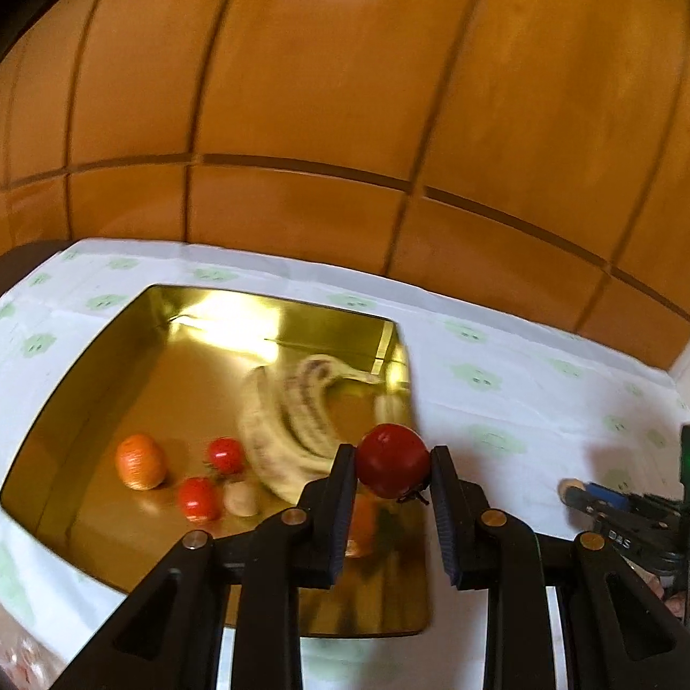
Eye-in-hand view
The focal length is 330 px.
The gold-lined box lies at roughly 10 inches from the camera.
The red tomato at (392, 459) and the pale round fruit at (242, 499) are 5 inches apart.
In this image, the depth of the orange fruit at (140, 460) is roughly 6 inches.
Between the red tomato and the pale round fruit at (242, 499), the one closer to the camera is the red tomato.
